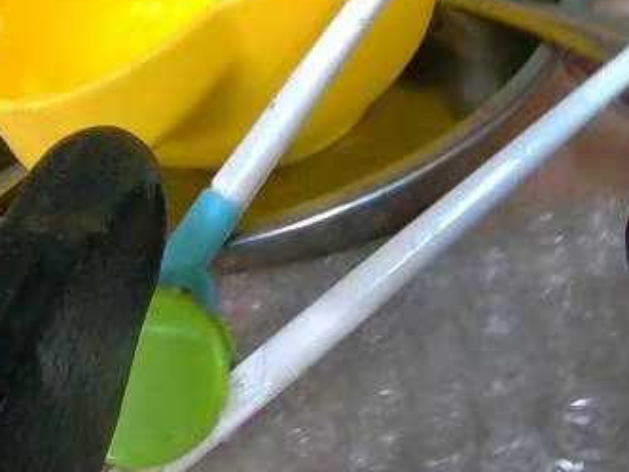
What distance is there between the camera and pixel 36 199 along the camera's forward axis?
0.270ft

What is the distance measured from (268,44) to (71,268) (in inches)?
3.07

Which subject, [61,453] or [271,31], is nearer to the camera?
[61,453]

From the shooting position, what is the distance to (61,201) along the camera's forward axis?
0.269ft

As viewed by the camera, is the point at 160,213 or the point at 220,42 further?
the point at 220,42

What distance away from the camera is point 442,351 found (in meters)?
0.126

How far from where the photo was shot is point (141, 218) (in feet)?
0.297

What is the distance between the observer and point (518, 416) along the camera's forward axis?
11.5cm

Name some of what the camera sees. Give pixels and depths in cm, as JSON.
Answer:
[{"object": "shallow metal dish", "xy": [362, 199], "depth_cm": 13.6}]

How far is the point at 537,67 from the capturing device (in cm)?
14.1

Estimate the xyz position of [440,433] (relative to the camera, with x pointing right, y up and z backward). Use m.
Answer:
(0.019, -0.029, -0.117)

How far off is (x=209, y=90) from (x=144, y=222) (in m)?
0.052

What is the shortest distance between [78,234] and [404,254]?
0.055m

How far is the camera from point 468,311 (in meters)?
0.129

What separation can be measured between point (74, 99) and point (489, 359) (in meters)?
0.080

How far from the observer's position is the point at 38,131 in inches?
5.27

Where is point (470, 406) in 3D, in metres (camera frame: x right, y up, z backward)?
(0.024, -0.026, -0.118)

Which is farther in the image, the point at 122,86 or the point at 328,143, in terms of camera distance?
the point at 328,143
